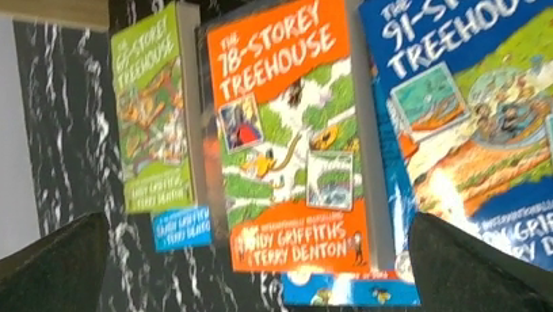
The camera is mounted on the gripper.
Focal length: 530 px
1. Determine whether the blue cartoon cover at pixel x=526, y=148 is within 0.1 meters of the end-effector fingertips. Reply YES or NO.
NO
